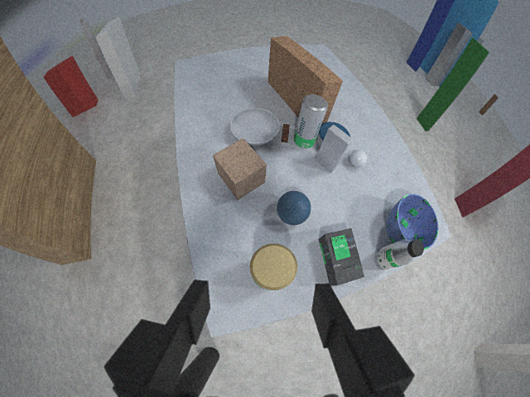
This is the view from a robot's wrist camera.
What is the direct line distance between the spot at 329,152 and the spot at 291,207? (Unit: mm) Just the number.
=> 159
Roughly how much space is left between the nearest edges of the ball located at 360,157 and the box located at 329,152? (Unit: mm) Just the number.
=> 40
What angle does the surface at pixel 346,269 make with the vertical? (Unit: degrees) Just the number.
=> 90
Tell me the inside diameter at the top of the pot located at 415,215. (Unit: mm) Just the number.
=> 120
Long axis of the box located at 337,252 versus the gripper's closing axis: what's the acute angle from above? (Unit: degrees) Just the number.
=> 78
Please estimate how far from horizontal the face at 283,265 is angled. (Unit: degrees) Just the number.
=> 0
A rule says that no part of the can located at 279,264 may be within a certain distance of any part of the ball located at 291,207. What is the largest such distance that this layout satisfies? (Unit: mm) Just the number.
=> 62
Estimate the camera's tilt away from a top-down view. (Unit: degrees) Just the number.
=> 24
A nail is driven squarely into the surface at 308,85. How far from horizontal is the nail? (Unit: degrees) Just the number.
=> 0
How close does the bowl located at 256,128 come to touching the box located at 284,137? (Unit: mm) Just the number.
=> 14
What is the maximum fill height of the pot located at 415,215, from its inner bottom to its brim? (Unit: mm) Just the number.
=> 64
